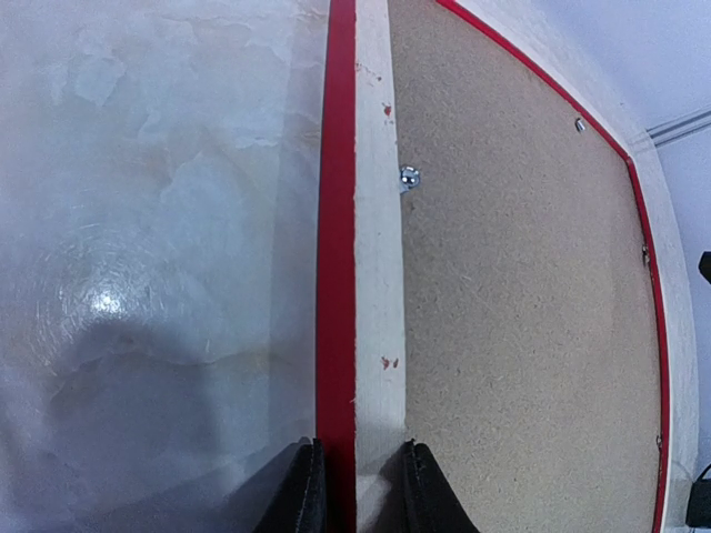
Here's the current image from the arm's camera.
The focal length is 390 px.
| nearer the camera, the spot at (67, 291) or the spot at (478, 185) | The spot at (67, 291). |
| nearer the camera, the spot at (283, 291) or the soft white glare at (106, 300) | The soft white glare at (106, 300). |
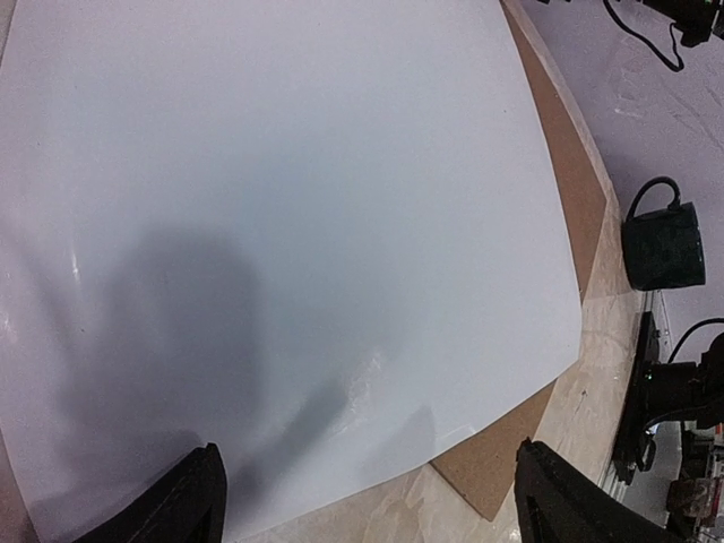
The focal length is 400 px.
| nearer the camera, the spot at (434, 182) or the dark mug at (662, 244) | The spot at (434, 182). |
| nearer the camera, the spot at (274, 519) or the spot at (454, 313) | The spot at (274, 519). |
